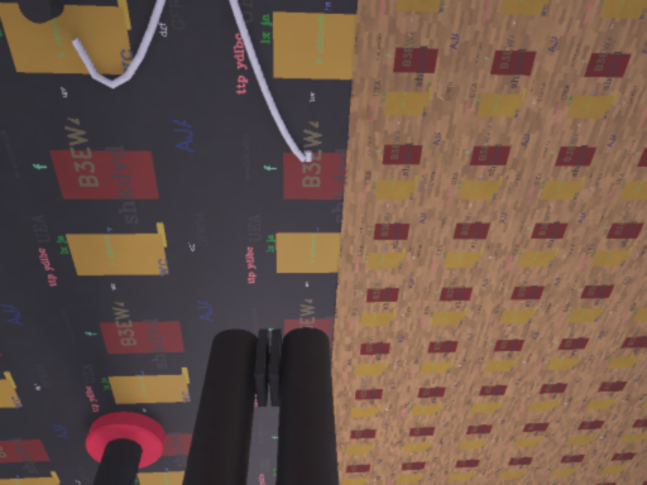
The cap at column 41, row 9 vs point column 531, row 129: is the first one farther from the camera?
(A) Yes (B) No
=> B
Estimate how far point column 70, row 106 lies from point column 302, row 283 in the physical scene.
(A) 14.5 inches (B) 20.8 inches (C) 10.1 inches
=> C
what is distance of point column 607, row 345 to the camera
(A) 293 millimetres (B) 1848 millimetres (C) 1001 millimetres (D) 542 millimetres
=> B
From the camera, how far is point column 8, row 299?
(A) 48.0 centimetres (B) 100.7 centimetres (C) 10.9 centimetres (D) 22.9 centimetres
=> A
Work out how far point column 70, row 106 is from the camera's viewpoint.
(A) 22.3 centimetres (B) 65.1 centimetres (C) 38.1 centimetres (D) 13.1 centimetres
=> C
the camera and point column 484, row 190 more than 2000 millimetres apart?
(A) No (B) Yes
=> A
